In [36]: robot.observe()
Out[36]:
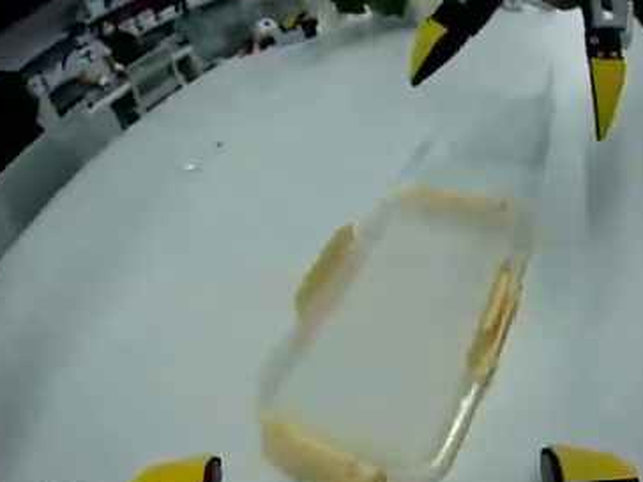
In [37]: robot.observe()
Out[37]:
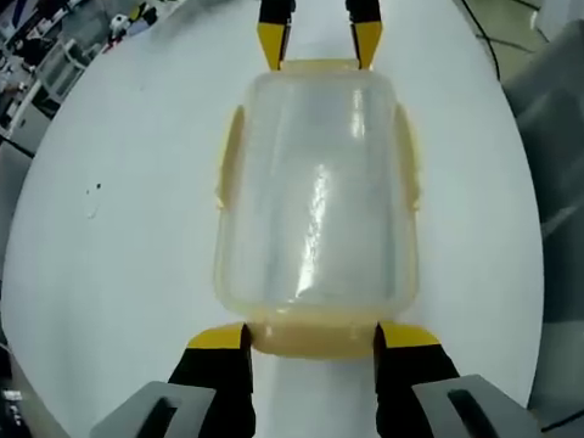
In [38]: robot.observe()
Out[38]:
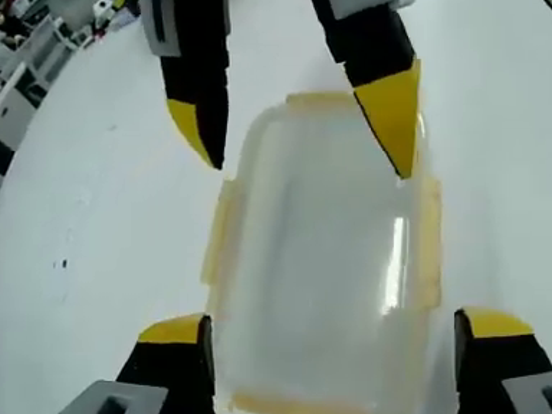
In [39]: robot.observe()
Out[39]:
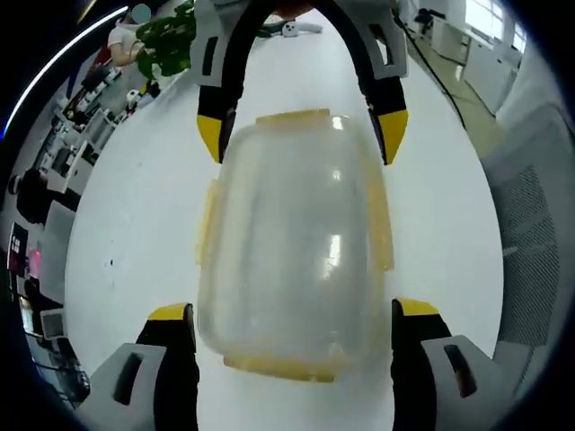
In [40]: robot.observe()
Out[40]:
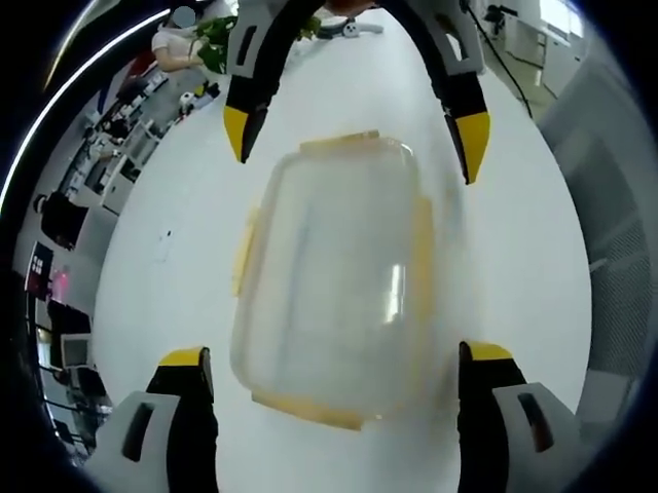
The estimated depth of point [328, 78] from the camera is 34.5 centimeters.
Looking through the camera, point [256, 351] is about 18.1 centimeters away.
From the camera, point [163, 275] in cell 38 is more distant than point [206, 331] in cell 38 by 15.8 centimeters.
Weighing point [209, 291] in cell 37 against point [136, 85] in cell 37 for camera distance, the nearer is point [209, 291] in cell 37.
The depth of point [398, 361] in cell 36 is 18.1 centimeters.
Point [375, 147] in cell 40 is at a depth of 23.0 centimeters.
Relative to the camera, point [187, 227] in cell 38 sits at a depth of 27.0 centimeters.
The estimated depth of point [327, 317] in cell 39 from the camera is 13.9 centimeters.
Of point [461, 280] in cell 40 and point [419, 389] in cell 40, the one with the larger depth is point [461, 280] in cell 40.
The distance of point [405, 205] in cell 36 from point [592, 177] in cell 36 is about 15.0 centimeters.
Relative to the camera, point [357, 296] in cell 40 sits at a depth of 17.5 centimeters.
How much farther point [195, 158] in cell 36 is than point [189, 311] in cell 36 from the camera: 23.2 centimeters.
